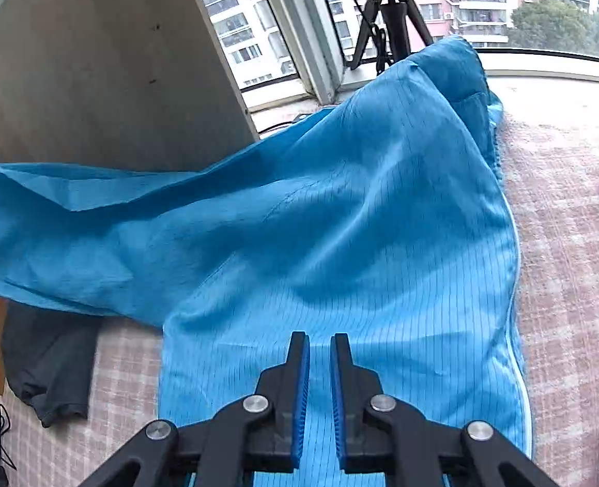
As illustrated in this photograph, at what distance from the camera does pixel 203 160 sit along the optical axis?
0.361 metres

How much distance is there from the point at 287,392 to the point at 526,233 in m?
0.281

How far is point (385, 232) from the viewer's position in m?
0.248

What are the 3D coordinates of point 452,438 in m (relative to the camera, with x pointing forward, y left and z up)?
(0.062, -0.038, -0.049)

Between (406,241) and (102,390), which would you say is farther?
(102,390)

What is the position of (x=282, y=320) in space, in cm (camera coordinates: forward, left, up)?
(26.9, 1.5, -6.6)

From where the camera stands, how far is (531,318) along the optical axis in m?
0.213

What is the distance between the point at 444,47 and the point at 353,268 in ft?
0.731

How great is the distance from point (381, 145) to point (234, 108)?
159 millimetres

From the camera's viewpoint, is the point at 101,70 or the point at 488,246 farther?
the point at 101,70

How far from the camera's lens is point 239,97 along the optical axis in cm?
30.2

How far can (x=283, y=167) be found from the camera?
0.305m

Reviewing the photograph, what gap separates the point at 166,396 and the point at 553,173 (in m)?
0.465

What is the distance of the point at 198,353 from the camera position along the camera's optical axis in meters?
0.272

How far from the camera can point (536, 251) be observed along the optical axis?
238mm

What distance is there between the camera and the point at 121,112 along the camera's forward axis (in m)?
0.317

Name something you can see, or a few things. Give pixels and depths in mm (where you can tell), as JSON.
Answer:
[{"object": "tripod", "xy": [388, 18]}, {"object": "blue jacket", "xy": [334, 245], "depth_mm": 262}, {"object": "checked cloth", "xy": [572, 245], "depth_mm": 225}]
